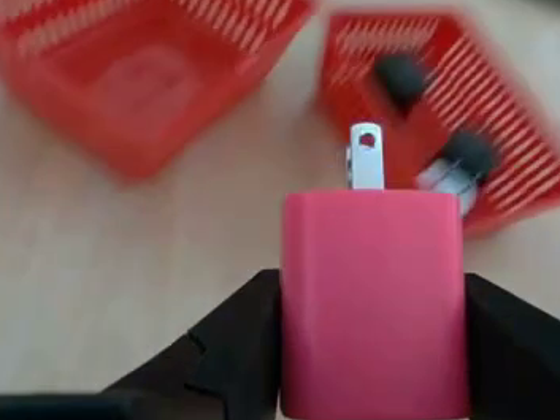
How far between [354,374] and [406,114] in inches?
10.50

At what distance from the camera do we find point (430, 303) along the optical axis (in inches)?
3.21

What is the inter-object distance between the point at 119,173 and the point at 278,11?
135 mm

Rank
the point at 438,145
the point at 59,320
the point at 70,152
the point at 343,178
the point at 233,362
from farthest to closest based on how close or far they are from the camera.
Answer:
the point at 438,145 → the point at 343,178 → the point at 70,152 → the point at 59,320 → the point at 233,362

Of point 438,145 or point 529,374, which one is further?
point 438,145

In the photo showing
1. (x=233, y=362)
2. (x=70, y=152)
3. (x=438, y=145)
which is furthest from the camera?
(x=438, y=145)

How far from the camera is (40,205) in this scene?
24.0cm

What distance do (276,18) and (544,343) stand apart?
0.903 ft

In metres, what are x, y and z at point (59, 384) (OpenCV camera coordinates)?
(-0.084, 0.067, 0.204)

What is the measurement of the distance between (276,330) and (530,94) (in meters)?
0.399

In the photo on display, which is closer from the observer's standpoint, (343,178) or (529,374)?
(529,374)

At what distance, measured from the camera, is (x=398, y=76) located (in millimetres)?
301

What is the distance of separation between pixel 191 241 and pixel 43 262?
0.064m

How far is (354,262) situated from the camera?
0.083 metres

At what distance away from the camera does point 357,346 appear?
82mm

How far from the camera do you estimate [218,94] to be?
0.803 feet

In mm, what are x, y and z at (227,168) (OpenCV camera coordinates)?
(-28, -22, 281)

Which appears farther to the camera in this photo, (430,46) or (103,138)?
(430,46)

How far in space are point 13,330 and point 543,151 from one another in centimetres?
28.1

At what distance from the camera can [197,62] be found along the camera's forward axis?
31.8cm

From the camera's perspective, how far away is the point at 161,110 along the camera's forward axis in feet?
0.950

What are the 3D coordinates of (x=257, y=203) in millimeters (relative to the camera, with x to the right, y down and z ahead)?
(-11, -3, 275)

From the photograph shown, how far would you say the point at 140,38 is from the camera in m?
0.315
